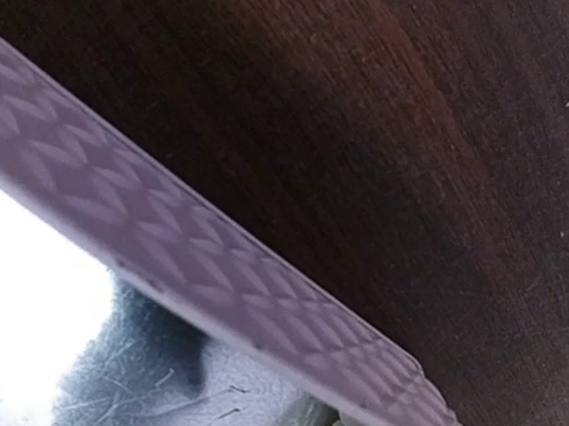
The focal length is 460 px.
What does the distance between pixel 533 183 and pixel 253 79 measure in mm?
77

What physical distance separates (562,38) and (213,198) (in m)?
0.10

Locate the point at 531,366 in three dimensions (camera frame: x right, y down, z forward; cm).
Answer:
(8.1, 5.1, 13.1)

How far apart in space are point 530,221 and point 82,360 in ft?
0.39

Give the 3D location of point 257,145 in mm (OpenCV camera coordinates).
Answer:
(-5, -14, 93)

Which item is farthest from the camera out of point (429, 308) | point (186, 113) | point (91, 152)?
point (429, 308)

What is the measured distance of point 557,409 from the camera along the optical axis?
14.4cm

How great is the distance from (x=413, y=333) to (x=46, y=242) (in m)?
0.09

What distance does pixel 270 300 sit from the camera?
67 mm

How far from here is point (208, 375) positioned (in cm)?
10.3

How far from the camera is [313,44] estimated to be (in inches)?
3.49

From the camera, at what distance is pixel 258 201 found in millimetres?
96

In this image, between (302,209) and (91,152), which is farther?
(302,209)

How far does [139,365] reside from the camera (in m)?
0.10

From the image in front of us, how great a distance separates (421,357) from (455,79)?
0.241 ft

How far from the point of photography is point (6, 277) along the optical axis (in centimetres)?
8.7

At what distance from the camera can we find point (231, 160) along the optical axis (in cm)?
9.3

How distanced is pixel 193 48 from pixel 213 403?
0.08 meters

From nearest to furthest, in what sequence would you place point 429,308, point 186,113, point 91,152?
point 91,152 < point 186,113 < point 429,308

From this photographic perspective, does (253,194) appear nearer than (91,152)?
No

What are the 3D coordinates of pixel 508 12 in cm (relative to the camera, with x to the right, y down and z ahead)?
(5.3, -4.8, 9.4)

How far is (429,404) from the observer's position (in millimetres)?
84
